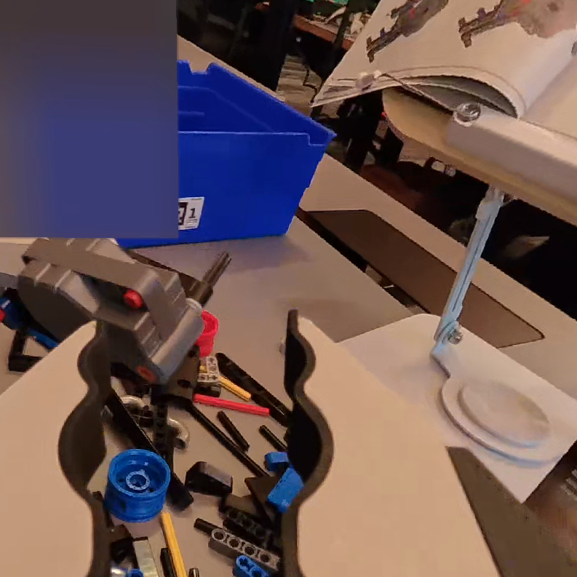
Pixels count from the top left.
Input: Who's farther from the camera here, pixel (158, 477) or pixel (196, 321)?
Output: pixel (158, 477)
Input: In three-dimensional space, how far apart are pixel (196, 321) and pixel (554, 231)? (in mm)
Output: 2288
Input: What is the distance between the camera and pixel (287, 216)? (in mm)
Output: 589
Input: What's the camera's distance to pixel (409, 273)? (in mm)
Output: 604
